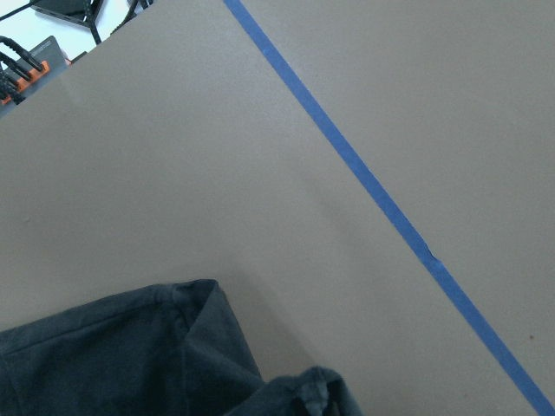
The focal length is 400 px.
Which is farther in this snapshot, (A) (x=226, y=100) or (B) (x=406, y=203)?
(A) (x=226, y=100)

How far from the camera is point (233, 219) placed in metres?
0.283

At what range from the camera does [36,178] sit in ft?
0.974

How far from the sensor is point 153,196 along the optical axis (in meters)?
0.290

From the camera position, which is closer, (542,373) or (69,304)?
(542,373)

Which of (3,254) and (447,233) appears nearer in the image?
(447,233)

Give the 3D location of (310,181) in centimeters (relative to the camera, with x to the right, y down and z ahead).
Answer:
(2.2, -1.8, 28.1)

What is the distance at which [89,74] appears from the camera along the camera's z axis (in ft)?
0.997

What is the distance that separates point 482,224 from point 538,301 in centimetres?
5.9

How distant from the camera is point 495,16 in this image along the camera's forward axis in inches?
11.15

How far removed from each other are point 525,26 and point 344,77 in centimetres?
13.1

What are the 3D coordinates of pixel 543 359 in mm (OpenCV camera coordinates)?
(168, 97, 253)

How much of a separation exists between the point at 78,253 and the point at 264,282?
0.136 m

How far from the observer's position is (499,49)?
0.920ft

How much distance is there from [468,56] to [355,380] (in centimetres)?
23.6

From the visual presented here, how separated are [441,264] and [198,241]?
0.167 metres

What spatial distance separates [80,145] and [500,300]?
1.026ft

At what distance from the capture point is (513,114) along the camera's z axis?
0.274 meters

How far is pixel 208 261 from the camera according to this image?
0.918ft

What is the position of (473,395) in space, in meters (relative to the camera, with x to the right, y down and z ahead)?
(0.124, 0.120, 0.255)

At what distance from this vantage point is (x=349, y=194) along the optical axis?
10.94 inches
